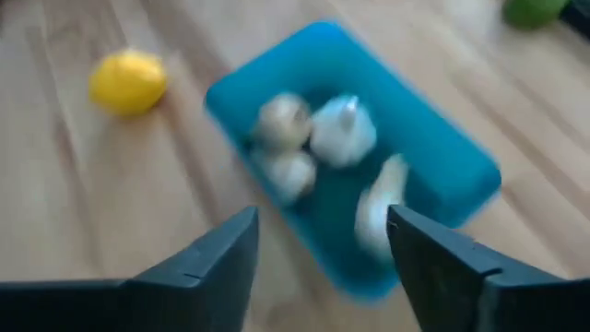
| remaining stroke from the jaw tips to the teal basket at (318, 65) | 0.189 m. |
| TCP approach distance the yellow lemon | 0.178 m. |
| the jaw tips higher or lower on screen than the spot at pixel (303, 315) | Higher. |
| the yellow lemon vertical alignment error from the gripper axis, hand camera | 0.036 m up. |
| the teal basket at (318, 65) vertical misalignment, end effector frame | 0.046 m up. |
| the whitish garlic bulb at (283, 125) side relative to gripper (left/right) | Left. |
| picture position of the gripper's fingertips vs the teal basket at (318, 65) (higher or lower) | Lower. |
